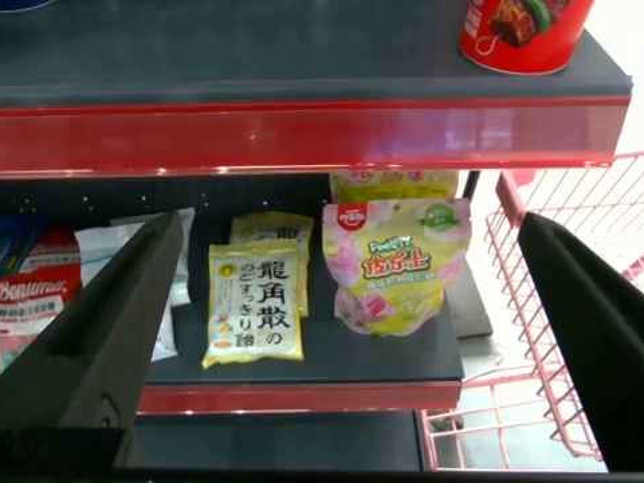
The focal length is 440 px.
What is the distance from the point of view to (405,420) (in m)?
0.959

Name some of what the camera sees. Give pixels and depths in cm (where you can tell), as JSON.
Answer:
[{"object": "red wire cart", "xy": [640, 269]}, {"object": "pink bag", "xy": [396, 262], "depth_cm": 54.2}, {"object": "yellow bag", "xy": [256, 302], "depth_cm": 63.6}]

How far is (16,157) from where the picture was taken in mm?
247

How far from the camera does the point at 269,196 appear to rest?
74.0 cm

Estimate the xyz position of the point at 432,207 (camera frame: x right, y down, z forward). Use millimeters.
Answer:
(135, -41, 534)

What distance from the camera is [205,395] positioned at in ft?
1.939

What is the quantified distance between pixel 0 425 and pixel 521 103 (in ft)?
0.897

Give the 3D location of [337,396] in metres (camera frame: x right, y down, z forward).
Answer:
(0.022, 0.217, 0.611)

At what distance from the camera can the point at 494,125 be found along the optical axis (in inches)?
10.18

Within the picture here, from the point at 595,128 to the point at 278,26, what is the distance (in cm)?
21.3

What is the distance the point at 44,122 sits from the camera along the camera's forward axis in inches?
9.50

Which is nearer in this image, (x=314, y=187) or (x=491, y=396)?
(x=314, y=187)

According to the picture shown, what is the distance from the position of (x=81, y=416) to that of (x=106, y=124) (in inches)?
8.44

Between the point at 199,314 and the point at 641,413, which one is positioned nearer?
the point at 641,413

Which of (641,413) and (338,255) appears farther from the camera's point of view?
(338,255)

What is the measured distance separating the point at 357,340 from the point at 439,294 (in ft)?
0.443

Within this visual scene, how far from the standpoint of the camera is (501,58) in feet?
0.843

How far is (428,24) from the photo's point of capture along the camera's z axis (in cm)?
29.7
